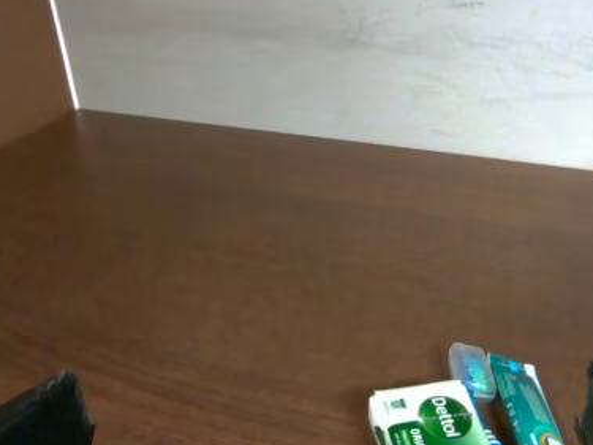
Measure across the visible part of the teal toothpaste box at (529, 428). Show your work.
Actual size ~ 2.4 cm
Edges: (514, 435), (554, 419)
Size in the image = sqrt((554 - 514)**2 + (435 - 419)**2) = 43 px
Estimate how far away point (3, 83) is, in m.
0.640
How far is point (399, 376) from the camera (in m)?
0.325
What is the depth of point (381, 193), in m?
0.538
